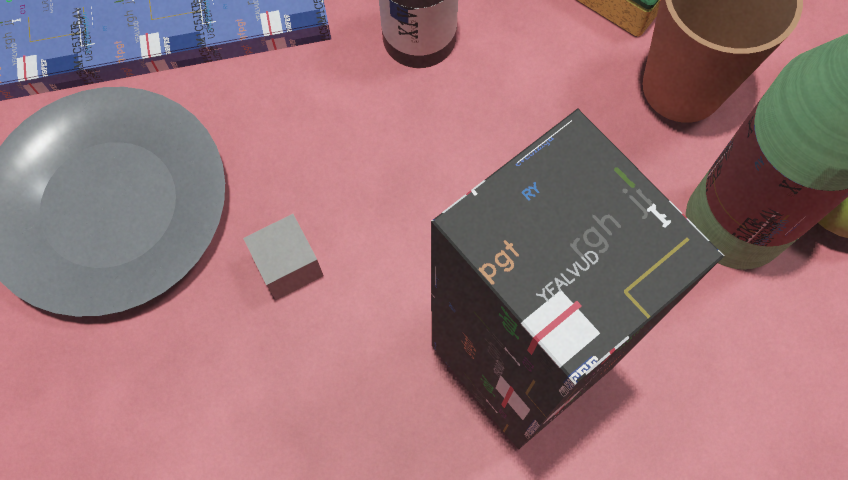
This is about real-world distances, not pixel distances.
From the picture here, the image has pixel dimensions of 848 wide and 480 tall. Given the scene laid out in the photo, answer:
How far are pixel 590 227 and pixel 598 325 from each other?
34mm

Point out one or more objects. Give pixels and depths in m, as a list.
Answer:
- cup (704, 67): 0.454 m
- cube (283, 256): 0.467 m

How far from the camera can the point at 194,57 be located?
0.535 meters

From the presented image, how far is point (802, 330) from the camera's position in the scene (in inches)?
18.98

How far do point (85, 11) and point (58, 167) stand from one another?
101 mm

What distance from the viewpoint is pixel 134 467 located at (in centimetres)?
46.0

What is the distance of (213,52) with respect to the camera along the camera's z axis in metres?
0.534

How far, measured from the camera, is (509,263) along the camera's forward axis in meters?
0.292

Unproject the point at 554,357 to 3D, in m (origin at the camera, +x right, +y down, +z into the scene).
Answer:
(0.042, 0.038, 0.281)

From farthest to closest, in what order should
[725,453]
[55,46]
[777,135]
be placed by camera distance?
[55,46] → [725,453] → [777,135]

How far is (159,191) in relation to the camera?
50.9 cm

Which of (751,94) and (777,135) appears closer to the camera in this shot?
(777,135)

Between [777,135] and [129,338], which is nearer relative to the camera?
[777,135]

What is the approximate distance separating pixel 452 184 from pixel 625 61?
0.450ft

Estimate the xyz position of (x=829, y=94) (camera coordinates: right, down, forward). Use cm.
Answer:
(16.3, -5.8, 34.7)

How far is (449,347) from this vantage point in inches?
17.10

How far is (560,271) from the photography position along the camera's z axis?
0.291 meters

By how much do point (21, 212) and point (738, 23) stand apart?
42.8 cm
